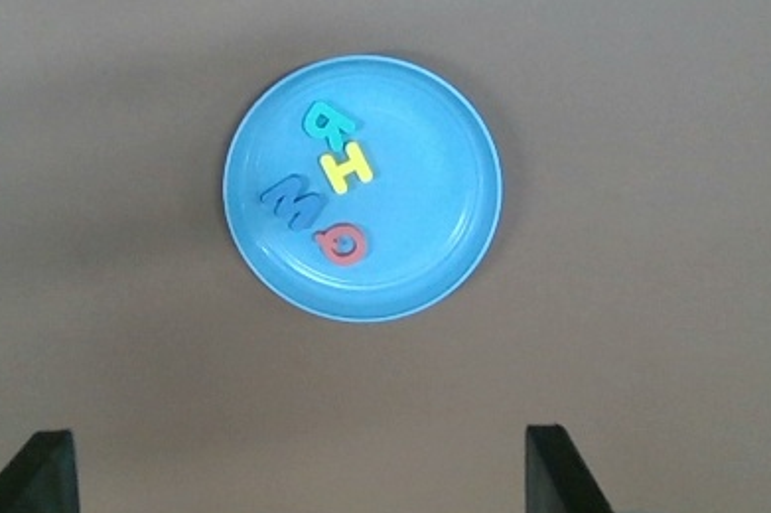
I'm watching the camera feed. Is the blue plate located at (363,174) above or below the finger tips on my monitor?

The blue plate located at (363,174) appears above the finger tips in the photo.

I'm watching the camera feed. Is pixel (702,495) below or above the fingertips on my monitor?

Pixel (702,495) appears below the fingertips in the shot.

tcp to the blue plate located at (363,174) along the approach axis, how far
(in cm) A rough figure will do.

Roughly 39 cm ahead of the tips.

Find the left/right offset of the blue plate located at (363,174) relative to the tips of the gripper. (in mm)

Best guess: 22 mm right.

